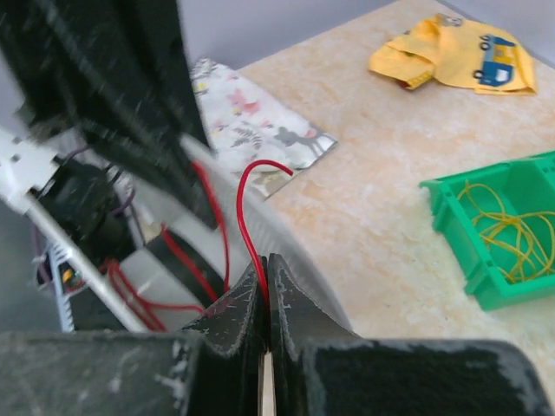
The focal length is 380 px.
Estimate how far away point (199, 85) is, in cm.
70.1
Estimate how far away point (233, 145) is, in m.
0.590
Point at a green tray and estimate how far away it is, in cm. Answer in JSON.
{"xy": [542, 182], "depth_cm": 41.6}
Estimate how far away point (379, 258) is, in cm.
47.1
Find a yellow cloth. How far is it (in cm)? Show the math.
Location: (458, 51)
Edges: (380, 48), (530, 57)
Span in pixels = √((530 - 380)² + (57 - 48)²) = 150 px
Real span ≈ 24.6 cm
Distance = focal length · real span / span in pixels = 380 · 24.6 / 150 = 62.3 cm
